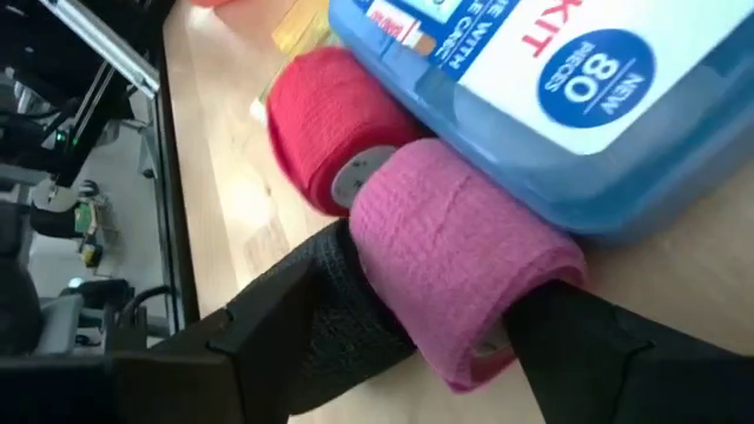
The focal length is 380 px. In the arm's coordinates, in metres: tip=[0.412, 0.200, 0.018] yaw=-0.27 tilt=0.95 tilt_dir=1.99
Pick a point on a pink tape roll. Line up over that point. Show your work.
Pink tape roll: pixel (454, 265)
Spot straight below the gripper: (412, 276)
Error right in the picture ≈ 0.021 m
Error up in the picture ≈ -0.001 m
Picture right, in the arm's axes = (cos(yaw), sin(yaw)) = (cos(-0.27), sin(-0.27)) = (0.964, -0.267)
Picture up, in the arm's axes = (-sin(yaw), cos(yaw)) = (0.267, 0.964)
Move = error right × picture right + error up × picture up = 0.021 × (0.964, -0.267) + (-0.001) × (0.267, 0.964) = (0.020, -0.007) m
Target = tip + move = (0.412, 0.200) + (0.020, -0.007) = (0.432, 0.193) m
Length of the move = √(0.020² + (-0.007)²) = 0.021 m
Already lined up (within 0.02 m)? 0.021 ≥ 0.02, so no
